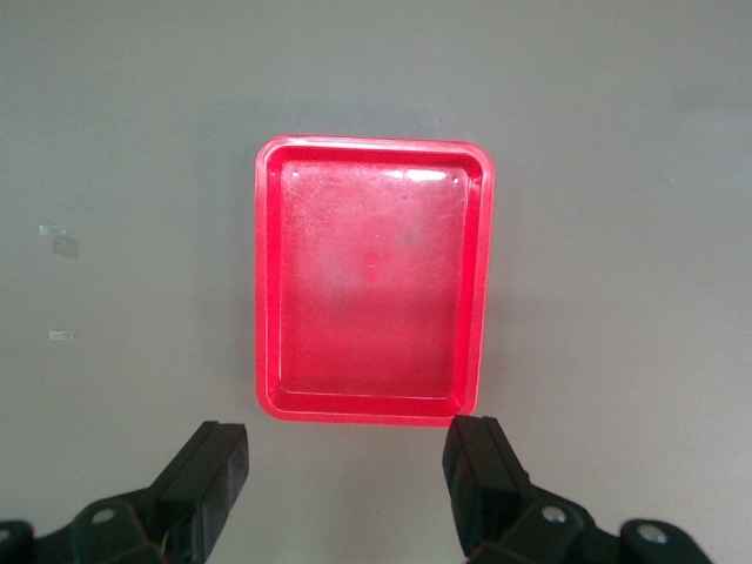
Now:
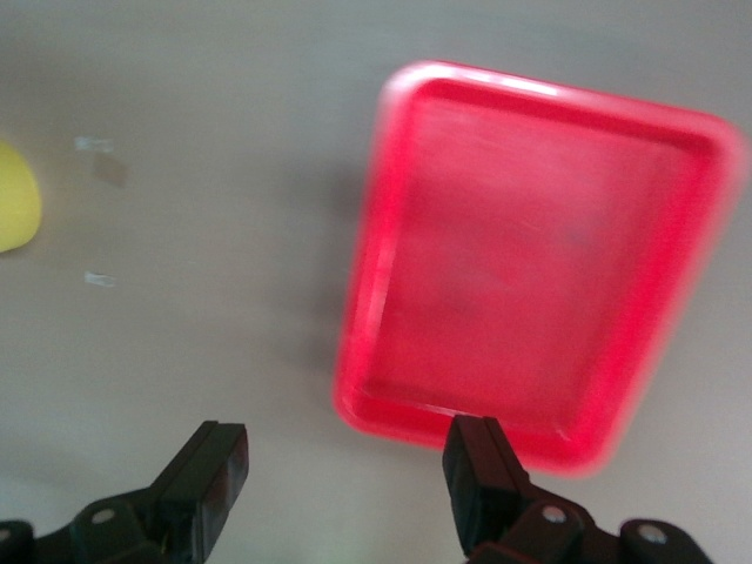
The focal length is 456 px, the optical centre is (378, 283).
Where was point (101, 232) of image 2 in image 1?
[61, 295]
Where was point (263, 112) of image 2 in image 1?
[176, 187]
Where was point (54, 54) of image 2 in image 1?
[21, 170]
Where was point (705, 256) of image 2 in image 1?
[503, 237]
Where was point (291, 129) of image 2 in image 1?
[197, 196]
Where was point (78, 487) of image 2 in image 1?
hidden
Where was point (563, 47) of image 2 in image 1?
[368, 116]
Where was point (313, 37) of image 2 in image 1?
[203, 133]
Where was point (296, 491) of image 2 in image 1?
[243, 497]
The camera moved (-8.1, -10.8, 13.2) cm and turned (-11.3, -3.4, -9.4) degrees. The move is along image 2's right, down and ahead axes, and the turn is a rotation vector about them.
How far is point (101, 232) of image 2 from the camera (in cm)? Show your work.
In image 1: (61, 295)
Lens distortion: small
With the camera's turn undone = (61, 295) rotated by (11.3, 3.4, 9.4) degrees = (102, 156)
Parallax in y = 156 − 232 = -76 px
Pixels from centre = 156 − 283 = -127 px
Depth = (focal length × move down − pixels from centre × move ahead) / parallax = (456 × (-10.8) − (-127) × 13.2) / (-76) = (-4924.8 − (-1676.4)) / (-76) = -3248.4 / (-76) = 42.7 cm
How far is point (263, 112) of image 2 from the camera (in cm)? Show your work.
In image 1: (176, 187)
Lens distortion: small
With the camera's turn undone = (176, 187) rotated by (11.3, 3.4, 9.4) degrees = (221, 60)
Parallax in y = 60 − 112 = -52 px
Pixels from centre = 60 − 283 = -223 px
Depth = (focal length × move down − pixels from centre × move ahead) / parallax = (456 × (-10.8) − (-223) × 13.2) / (-52) = (-4924.8 − (-2943.6)) / (-52) = -1981.2 / (-52) = 38.1 cm
